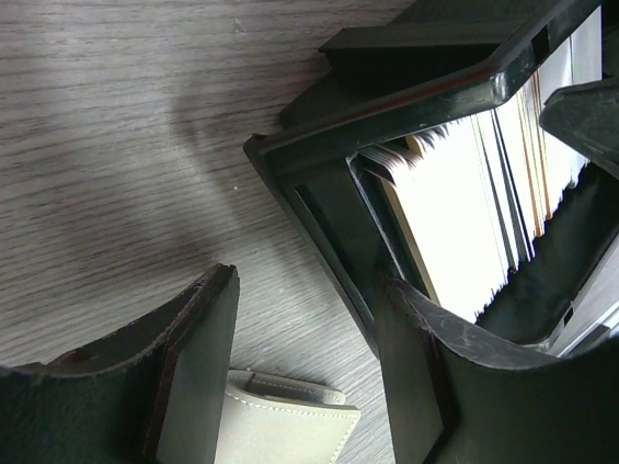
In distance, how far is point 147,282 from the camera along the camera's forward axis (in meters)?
0.141

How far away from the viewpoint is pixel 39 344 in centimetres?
12.6

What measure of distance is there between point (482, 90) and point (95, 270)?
0.386 ft

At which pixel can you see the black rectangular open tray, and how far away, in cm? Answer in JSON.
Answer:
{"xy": [422, 63], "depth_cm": 12.2}

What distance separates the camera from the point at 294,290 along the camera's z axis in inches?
7.12

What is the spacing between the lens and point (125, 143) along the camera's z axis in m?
0.124

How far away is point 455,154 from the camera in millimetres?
129

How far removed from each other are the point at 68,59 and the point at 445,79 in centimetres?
9.6

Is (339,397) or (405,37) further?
(339,397)

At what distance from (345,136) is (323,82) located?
0.049m

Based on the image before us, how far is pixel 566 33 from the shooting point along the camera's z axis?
0.111 meters

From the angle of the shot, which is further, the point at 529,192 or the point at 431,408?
the point at 529,192

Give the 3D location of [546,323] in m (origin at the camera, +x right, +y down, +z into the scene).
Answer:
(0.092, 0.035, 0.166)

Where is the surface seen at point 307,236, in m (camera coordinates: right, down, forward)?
(-0.001, 0.001, 0.132)

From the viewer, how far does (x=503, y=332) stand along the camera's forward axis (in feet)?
0.546

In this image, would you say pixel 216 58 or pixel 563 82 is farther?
pixel 563 82

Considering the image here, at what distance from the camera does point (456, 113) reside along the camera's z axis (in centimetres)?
10.3

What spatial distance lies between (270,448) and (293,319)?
0.168 ft
